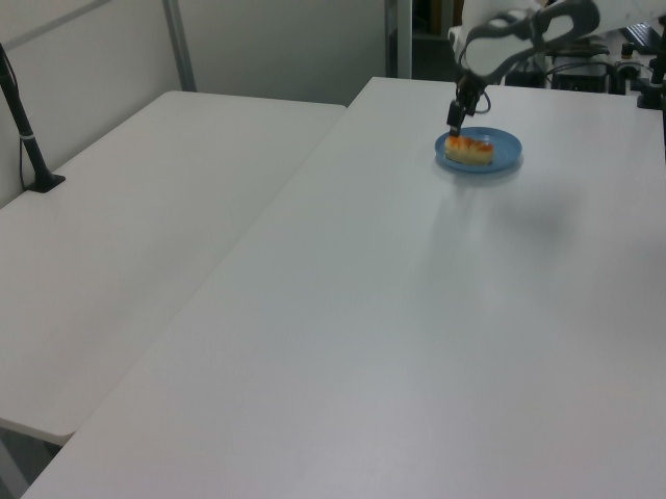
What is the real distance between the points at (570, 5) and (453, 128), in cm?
43.7
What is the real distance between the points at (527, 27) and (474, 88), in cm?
27.7
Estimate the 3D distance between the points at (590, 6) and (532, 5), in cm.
19.8
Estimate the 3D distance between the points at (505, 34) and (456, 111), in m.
0.271
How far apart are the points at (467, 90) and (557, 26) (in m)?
0.325
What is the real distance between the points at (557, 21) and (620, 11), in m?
0.091
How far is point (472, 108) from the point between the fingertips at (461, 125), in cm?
4.6
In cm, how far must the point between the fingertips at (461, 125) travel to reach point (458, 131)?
4.7
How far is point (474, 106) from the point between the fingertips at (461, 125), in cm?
4.9
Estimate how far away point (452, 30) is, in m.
1.303
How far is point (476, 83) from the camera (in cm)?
129.4
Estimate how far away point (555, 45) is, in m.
1.016
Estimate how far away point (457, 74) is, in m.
1.303
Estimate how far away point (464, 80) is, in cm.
129.6
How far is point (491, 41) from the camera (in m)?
1.084
